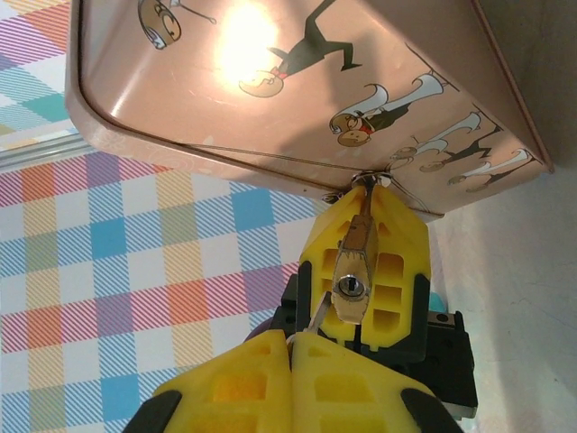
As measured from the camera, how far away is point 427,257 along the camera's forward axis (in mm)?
141

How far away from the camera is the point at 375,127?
0.425 feet

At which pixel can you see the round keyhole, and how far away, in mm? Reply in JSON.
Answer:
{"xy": [350, 286], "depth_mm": 119}

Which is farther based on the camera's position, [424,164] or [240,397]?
[424,164]

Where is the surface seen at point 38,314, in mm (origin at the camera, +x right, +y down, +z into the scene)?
(-573, 225, 818)

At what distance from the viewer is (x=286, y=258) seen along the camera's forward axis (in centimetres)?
75.4

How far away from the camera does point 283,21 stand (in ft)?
0.28

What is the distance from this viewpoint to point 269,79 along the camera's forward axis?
0.10 meters

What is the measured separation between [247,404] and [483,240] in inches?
13.07

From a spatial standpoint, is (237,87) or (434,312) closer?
(237,87)

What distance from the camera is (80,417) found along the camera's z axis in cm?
76.6

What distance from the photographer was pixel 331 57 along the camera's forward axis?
0.320 ft

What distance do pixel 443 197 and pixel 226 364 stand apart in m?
0.17

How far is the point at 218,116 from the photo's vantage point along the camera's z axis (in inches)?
4.49

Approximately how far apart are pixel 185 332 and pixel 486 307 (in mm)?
603

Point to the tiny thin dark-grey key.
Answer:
[317, 317]

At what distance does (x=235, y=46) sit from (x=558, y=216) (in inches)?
8.99

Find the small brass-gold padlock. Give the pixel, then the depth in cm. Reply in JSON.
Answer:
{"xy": [356, 257], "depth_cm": 11.6}

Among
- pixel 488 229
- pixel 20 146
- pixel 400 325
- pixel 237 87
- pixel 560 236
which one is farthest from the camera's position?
pixel 20 146

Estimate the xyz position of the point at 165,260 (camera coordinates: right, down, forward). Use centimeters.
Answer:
(-26.7, 9.5, 79.4)
